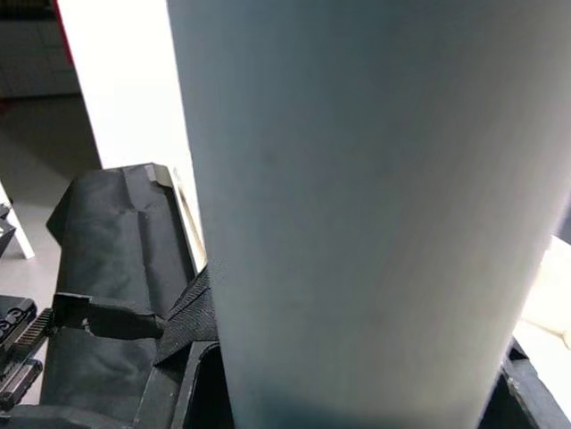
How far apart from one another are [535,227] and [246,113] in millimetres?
37

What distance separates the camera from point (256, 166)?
0.043 m

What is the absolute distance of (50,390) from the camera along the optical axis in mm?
233

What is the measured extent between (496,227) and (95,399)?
274 millimetres

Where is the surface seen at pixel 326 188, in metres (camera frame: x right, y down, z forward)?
(0.005, -0.002, 0.041)

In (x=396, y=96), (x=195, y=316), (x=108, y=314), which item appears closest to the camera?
(x=396, y=96)

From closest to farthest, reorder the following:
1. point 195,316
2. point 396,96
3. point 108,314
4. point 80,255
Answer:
point 396,96 < point 195,316 < point 108,314 < point 80,255

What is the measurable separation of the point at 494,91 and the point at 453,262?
0.064 feet

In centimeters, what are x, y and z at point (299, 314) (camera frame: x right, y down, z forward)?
(0.2, 1.4, 5.0)

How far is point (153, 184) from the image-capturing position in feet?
1.567

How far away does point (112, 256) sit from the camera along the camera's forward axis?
15.37 inches

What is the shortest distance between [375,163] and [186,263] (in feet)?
1.146

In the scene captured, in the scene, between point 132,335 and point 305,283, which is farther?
point 132,335

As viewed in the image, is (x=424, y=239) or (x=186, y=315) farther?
(x=186, y=315)

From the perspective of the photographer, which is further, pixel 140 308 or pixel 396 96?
pixel 140 308

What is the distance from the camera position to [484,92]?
1.39 inches

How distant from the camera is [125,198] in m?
0.488

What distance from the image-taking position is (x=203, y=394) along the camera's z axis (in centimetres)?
6.4

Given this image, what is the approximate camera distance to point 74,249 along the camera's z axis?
395 mm

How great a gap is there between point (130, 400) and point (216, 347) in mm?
222

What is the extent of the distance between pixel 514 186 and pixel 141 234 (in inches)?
16.85

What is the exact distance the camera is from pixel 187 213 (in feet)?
1.304

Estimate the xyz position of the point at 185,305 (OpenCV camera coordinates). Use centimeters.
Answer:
(-2.1, 2.0, 7.8)
